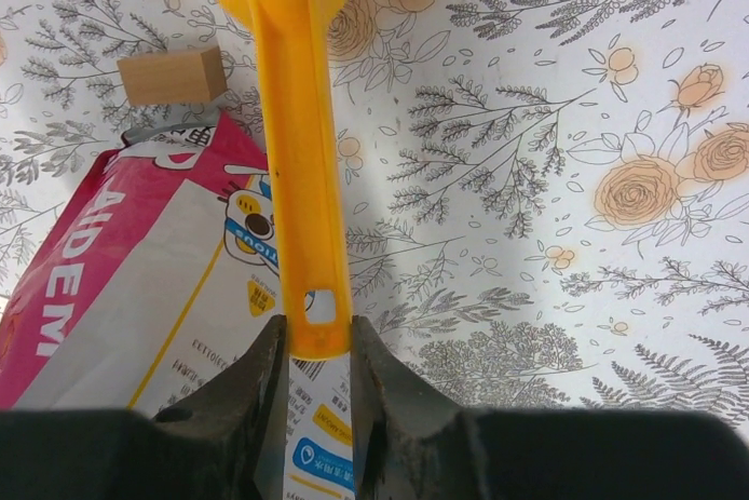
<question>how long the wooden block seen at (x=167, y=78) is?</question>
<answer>5.5 cm</answer>
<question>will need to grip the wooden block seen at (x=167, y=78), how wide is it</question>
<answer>2.5 cm</answer>
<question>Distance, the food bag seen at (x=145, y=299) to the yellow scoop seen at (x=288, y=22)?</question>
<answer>10.2 cm</answer>
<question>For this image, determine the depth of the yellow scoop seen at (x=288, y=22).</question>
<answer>13.5 cm</answer>
